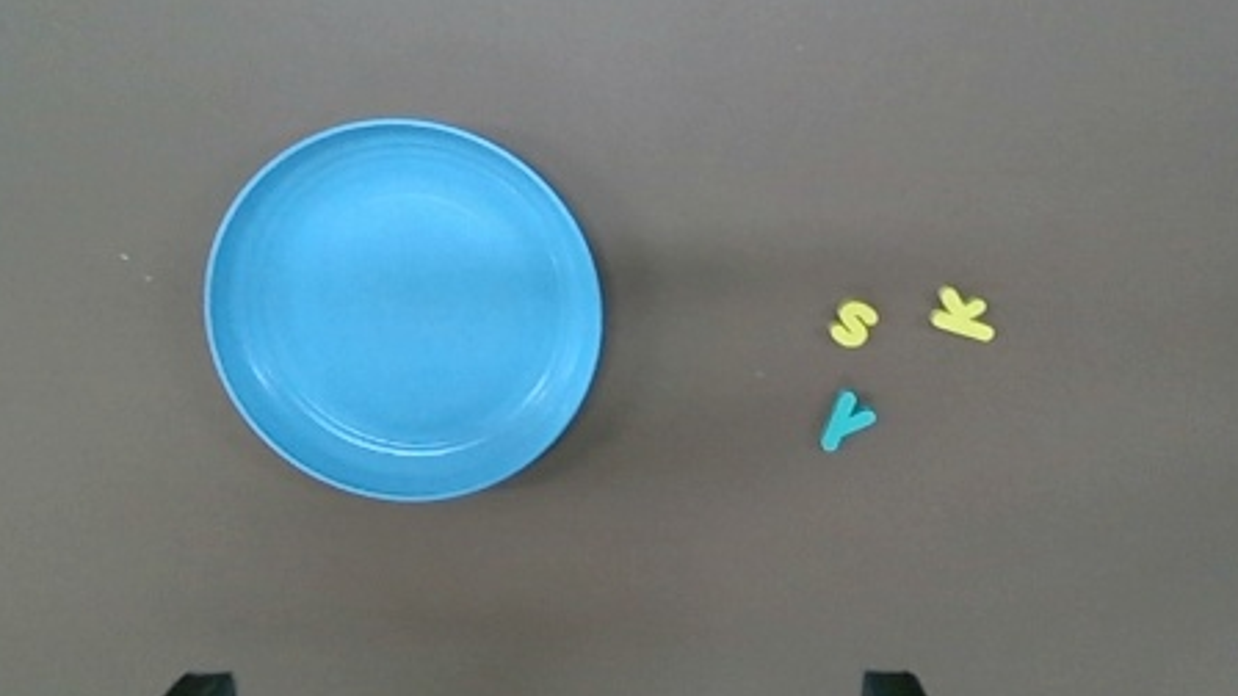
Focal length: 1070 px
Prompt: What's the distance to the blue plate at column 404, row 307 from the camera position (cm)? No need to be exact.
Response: 56 centimetres.

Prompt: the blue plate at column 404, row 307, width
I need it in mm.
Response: 198 millimetres.

